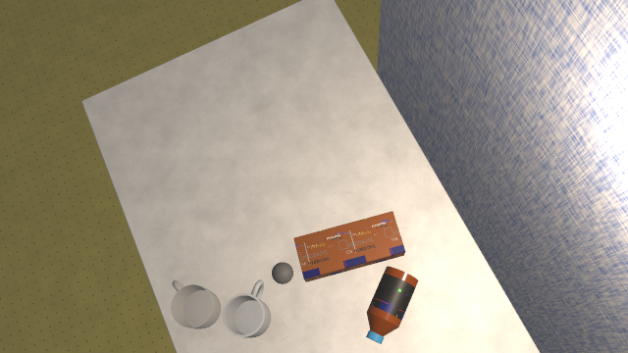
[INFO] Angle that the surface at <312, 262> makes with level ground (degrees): 0 degrees
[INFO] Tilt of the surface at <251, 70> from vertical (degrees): 90 degrees
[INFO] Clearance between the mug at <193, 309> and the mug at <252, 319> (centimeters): 2.3 cm
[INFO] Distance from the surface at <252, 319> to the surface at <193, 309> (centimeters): 11.8 cm
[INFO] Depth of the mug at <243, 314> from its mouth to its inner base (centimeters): 7.6 cm
